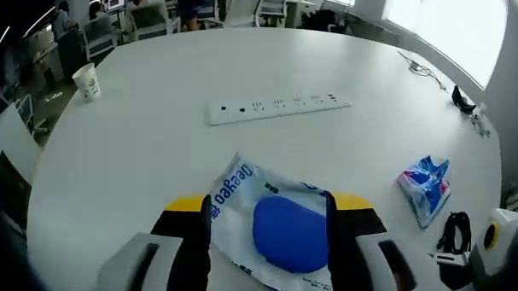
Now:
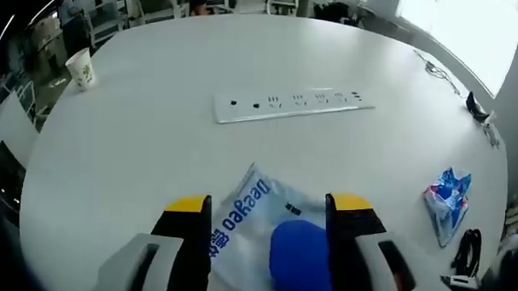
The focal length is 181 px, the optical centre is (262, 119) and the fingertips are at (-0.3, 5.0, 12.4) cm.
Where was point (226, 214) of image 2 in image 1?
[217, 191]
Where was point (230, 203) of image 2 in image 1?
[220, 182]
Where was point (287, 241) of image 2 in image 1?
[267, 214]
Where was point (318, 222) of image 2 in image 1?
[294, 199]
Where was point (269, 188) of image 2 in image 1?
[251, 171]
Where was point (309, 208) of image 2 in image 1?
[285, 187]
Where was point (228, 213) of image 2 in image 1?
[219, 190]
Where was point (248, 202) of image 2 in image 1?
[234, 181]
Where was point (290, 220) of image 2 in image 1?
[269, 197]
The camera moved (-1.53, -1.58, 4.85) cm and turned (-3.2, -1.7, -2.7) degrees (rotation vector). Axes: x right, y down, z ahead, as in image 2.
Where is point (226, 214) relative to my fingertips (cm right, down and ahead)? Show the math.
In image 1: (217, 191)
Lens distortion: too large to triangulate
Depth by eye ≈ 13.5 cm
Right of the camera ≈ -3.1 cm
Down from the camera ≈ 8.0 cm
Offset = (right, down, depth) - fingertips = (-3.1, 8.0, 13.5) - (-0.3, 5.0, 12.4) = (-2.8, 3.0, 1.1) cm
Between the fingers? no
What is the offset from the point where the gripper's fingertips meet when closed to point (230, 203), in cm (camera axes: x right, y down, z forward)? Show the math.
In image 1: (220, 182)
Lens distortion: too large to triangulate
Depth by eye ≈ 14.1 cm
Right of the camera ≈ -2.7 cm
Down from the camera ≈ 7.2 cm
Offset = (right, down, depth) - fingertips = (-2.7, 7.2, 14.1) - (-0.3, 5.0, 12.4) = (-2.4, 2.2, 1.7) cm
Between the fingers? no
